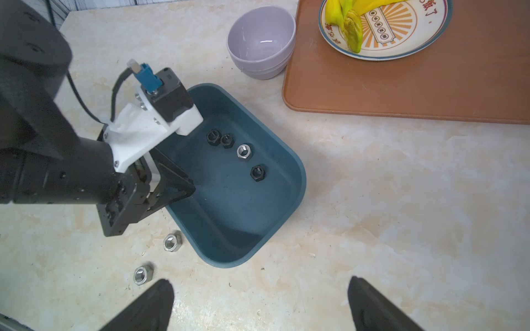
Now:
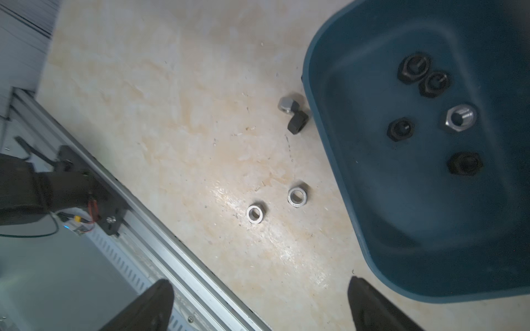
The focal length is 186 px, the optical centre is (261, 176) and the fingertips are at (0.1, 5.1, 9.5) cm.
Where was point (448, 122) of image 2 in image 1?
[238, 155]
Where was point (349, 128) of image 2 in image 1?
[195, 180]
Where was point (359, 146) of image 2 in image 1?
[203, 189]
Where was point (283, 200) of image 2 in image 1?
[165, 252]
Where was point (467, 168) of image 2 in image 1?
[257, 175]
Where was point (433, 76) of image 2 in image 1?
[224, 137]
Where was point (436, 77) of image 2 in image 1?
[225, 137]
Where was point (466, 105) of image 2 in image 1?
[243, 144]
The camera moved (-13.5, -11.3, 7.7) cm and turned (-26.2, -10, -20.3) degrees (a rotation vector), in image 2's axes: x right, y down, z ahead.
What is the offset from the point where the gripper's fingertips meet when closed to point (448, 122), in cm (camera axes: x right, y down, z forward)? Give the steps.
In image 1: (238, 155)
Lens distortion: small
Without the rotation = (238, 155) rotated by (26.2, 10, 20.3) degrees = (297, 57)
Disparity in x = 297 - 448 = -151 px
Pixels from centre = 297 - 261 = 36 px
Depth = (focal length * move right - pixels from centre * move ahead) / disparity = (186 * (-13.5) - 36 * 7.7) / (-151) = (-2511 - 277.2) / (-151) = -2788.2 / (-151) = 18.5 cm
Right of the camera ~ 18.7 cm
Down from the camera ~ -5.1 cm
From the fingertips = (right, down, depth) - fingertips = (18.7, -5.1, 18.5) - (0.1, 5.1, 9.5) = (18.6, -10.2, 9.0) cm
Between the fingers? no
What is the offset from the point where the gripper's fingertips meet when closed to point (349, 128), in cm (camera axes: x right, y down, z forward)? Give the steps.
In image 1: (195, 180)
Lens distortion: small
Without the rotation = (195, 180) rotated by (26.2, 10, 20.3) degrees = (243, 73)
Disparity in x = 243 - 349 = -106 px
Pixels from centre = 243 - 261 = -18 px
Depth = (focal length * move right - pixels from centre * move ahead) / disparity = (186 * (-13.5) - (-18) * 7.7) / (-106) = (-2511 - (-138.6)) / (-106) = -2372.4 / (-106) = 22.4 cm
Right of the camera ~ 10.7 cm
Down from the camera ~ -5.4 cm
From the fingertips = (right, down, depth) - fingertips = (10.7, -5.4, 22.4) - (0.1, 5.1, 9.5) = (10.6, -10.5, 12.9) cm
Between the fingers? no
